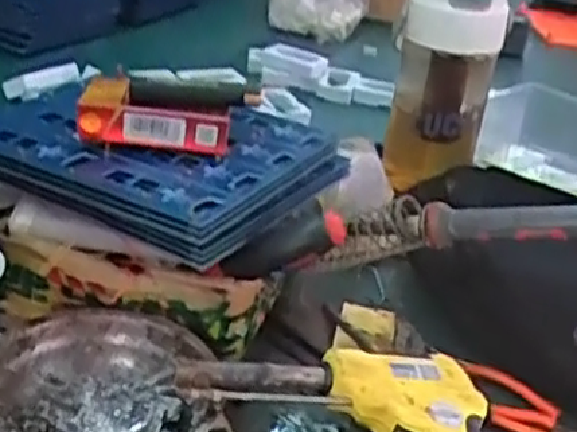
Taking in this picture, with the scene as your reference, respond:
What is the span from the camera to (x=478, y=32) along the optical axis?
676 mm

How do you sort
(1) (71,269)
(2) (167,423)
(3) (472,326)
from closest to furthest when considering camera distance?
(2) (167,423) → (1) (71,269) → (3) (472,326)

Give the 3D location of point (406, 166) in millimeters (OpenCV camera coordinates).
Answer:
(110, -46, 830)

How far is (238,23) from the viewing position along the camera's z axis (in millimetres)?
1185

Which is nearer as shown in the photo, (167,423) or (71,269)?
(167,423)

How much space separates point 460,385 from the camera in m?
0.498

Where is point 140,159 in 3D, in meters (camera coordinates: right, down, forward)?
(-0.087, -0.033, 0.524)

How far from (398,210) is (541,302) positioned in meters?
0.117

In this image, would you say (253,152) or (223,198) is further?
(253,152)

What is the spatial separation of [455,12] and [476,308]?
24.7 cm

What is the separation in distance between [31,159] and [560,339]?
334 mm

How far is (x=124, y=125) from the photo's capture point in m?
0.527

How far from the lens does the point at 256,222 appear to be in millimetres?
508

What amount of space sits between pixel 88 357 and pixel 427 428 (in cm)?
19.8

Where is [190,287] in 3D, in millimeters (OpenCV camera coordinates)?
(-56, 41, 505)

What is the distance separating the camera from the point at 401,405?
0.471m

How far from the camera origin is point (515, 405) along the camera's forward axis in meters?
0.531

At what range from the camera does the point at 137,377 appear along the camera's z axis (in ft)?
1.664

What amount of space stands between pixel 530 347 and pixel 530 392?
2.7cm

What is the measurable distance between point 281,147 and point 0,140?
0.170m

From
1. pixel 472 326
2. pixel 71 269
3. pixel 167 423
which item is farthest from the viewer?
pixel 472 326

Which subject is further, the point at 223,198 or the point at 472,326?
the point at 472,326

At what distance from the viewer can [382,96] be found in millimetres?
923
